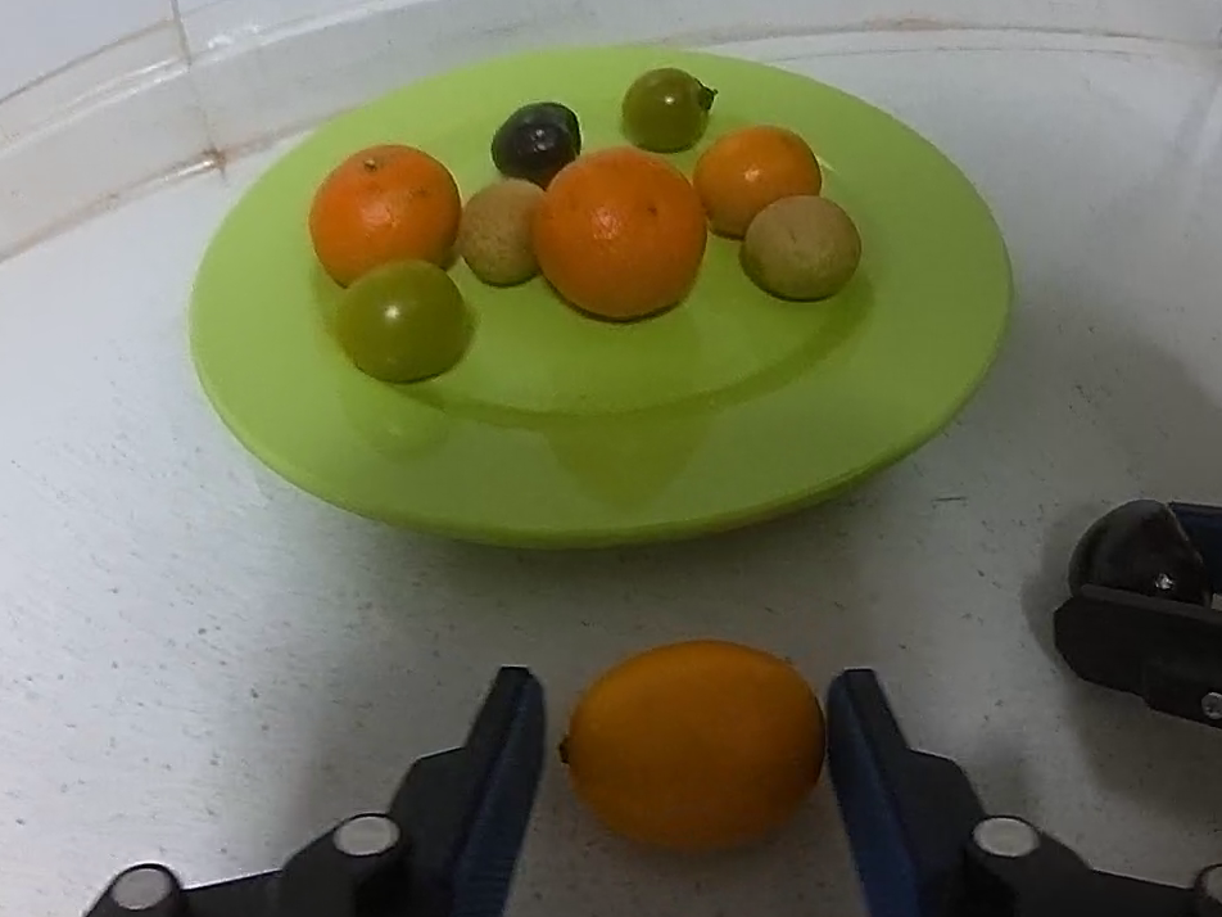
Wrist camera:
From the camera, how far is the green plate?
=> 162mm.
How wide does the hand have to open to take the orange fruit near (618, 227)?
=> 39mm.
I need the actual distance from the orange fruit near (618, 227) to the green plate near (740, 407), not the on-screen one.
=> 48mm.
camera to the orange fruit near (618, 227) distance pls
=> 165mm.
